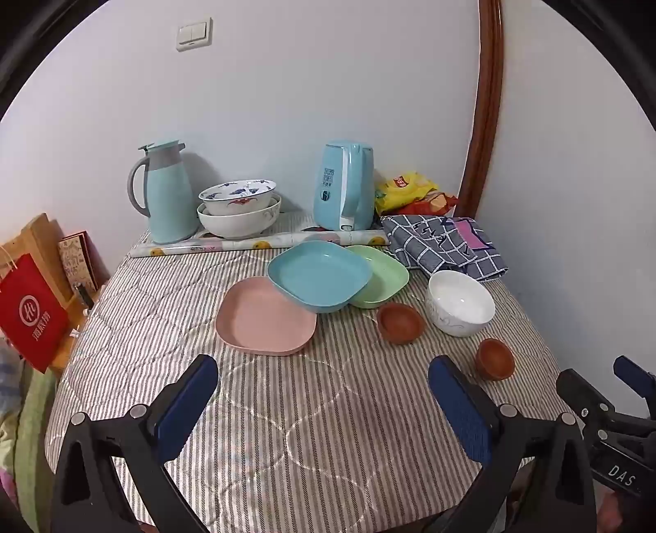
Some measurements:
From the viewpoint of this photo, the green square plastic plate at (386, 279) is 46 centimetres away.
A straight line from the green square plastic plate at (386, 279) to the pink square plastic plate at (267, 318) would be 23 centimetres long.
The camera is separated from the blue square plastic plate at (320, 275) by 40 centimetres.
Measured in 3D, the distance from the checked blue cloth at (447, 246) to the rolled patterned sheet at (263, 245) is 40 centimetres.
